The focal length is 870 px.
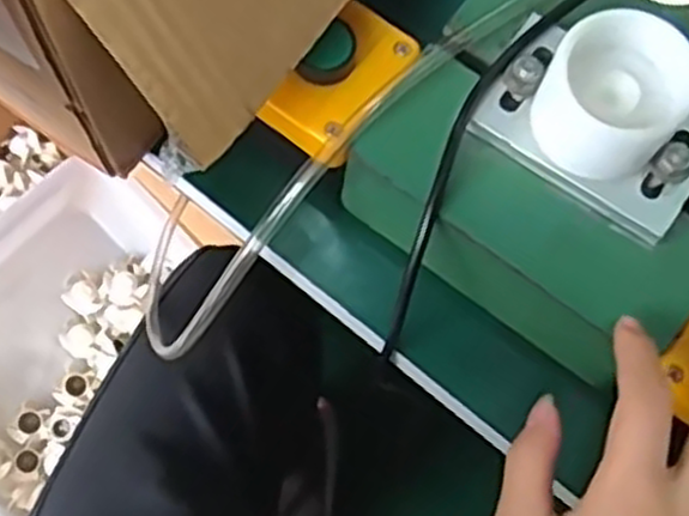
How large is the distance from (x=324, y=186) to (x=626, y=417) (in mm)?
195

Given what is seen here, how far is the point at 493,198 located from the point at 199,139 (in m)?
0.128

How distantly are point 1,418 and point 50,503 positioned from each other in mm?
338

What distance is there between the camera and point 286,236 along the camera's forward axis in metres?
0.459

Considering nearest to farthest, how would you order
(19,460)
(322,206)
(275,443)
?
(322,206), (275,443), (19,460)

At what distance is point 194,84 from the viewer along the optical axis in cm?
33.6

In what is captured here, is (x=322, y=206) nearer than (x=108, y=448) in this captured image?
Yes

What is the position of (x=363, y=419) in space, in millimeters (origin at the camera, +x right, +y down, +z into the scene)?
(24, 209, 1112)

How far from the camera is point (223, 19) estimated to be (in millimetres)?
336

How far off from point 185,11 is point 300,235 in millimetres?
161

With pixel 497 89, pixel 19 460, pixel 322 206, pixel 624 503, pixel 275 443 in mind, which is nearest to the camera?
pixel 624 503

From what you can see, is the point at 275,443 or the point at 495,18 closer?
the point at 495,18

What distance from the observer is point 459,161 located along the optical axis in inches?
15.12

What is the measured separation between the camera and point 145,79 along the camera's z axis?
1.052 ft

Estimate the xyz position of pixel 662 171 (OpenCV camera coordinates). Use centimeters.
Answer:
(13.2, -3.5, 37.4)

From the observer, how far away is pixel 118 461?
57.2cm

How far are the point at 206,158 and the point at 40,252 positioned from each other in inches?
24.08

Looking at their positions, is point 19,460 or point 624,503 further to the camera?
point 19,460

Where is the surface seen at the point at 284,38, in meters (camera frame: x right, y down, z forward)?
(-0.025, -0.088, 0.361)

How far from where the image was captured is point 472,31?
0.403m

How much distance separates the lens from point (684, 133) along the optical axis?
0.384 meters

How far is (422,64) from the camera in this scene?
15.57 inches

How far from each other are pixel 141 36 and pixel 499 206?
16.5cm
